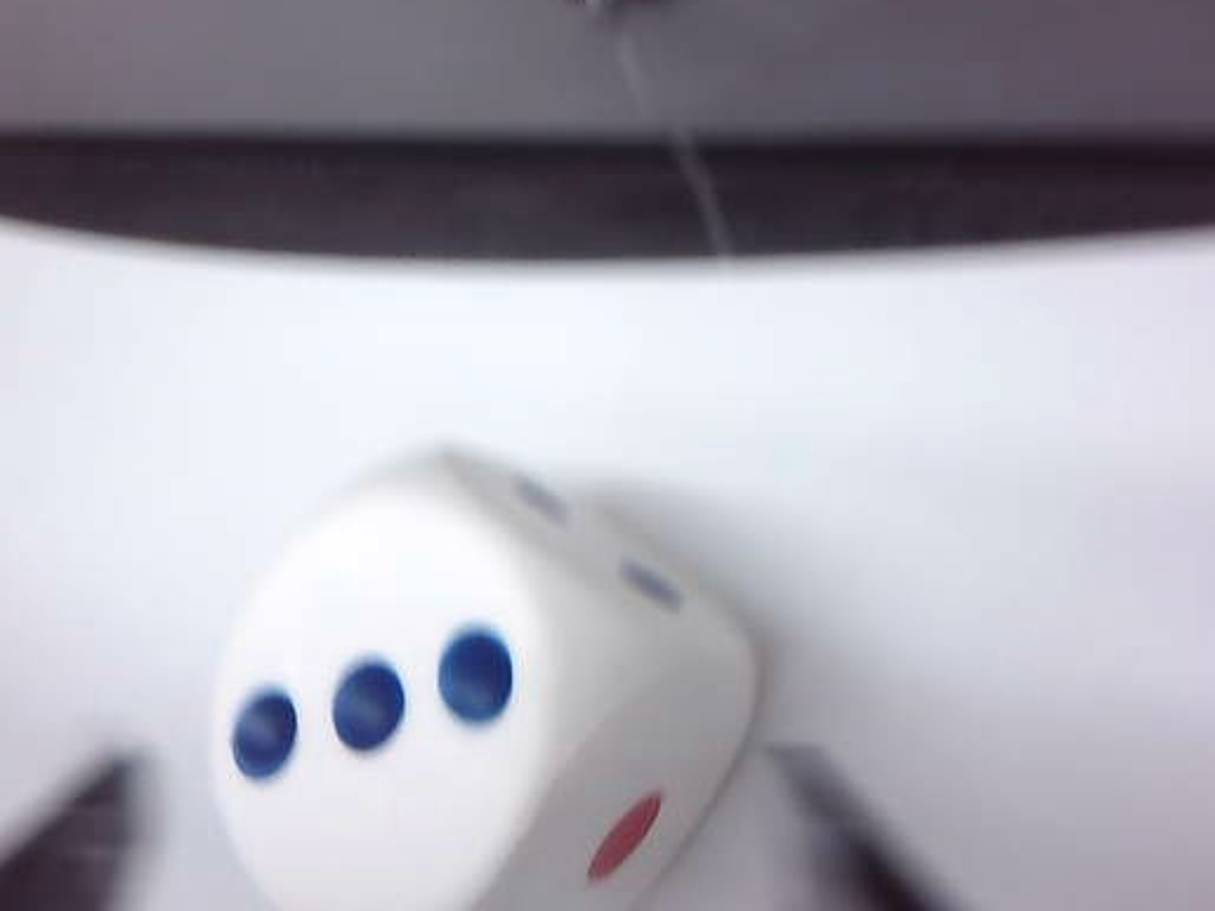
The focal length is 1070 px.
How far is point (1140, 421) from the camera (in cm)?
23.0
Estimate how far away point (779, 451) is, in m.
0.267
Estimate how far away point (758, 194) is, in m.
1.080
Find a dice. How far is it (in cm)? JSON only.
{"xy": [482, 709], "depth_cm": 18.8}
